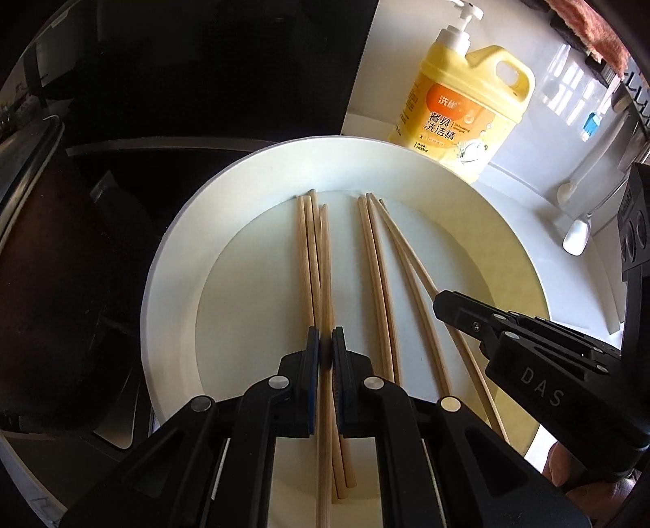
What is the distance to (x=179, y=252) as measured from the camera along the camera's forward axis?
0.128 meters

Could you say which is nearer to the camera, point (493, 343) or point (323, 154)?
point (493, 343)

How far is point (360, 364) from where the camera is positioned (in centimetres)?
9.1

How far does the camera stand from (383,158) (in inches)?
8.00

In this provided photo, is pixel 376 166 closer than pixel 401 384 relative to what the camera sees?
No

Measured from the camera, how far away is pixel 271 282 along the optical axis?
6.93 inches

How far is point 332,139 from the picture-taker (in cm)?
18.2

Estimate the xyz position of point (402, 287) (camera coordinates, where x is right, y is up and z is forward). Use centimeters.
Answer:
(6.2, -1.3, 19.5)

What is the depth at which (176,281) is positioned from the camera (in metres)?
0.126

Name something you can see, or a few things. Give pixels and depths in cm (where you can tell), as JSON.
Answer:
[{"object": "white tabletop", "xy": [540, 227]}, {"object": "single wooden chopstick", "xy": [323, 447], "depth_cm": 12.4}]

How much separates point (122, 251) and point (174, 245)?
0.063 m

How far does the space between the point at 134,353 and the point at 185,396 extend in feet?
0.143

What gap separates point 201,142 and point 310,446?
1.155ft

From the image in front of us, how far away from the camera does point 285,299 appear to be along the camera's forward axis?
0.565ft

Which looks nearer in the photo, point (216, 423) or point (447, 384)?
point (216, 423)

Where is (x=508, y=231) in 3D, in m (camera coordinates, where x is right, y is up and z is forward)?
(0.169, 0.037, 0.184)

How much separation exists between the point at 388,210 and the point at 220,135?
0.233m

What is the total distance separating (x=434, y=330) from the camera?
0.178 meters
